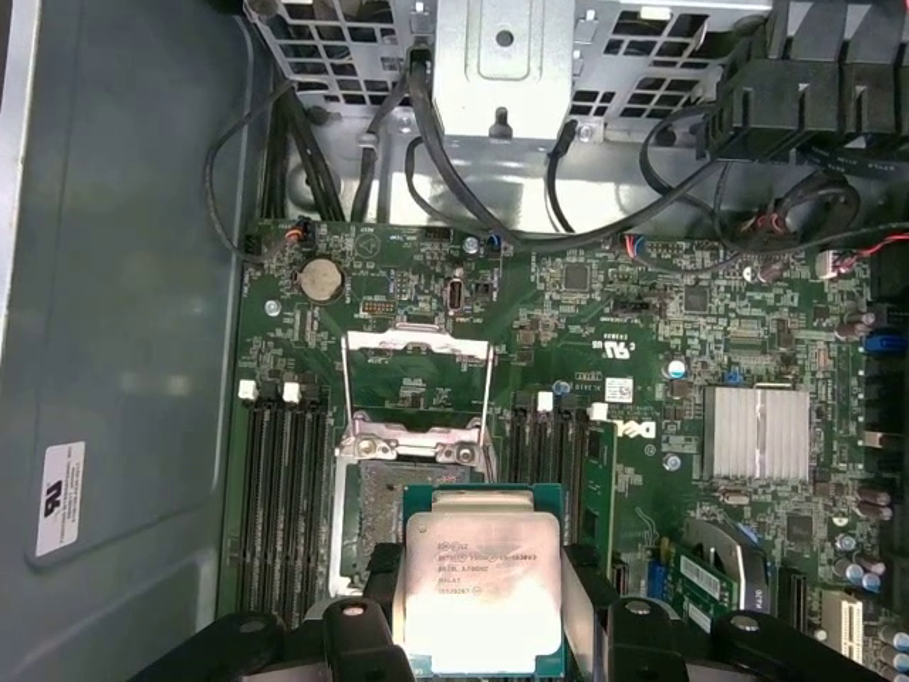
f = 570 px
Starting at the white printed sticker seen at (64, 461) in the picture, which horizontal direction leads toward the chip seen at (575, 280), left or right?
right

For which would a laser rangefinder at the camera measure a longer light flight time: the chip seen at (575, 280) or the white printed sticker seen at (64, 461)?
the chip

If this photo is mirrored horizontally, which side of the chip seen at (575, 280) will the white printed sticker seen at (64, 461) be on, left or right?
right

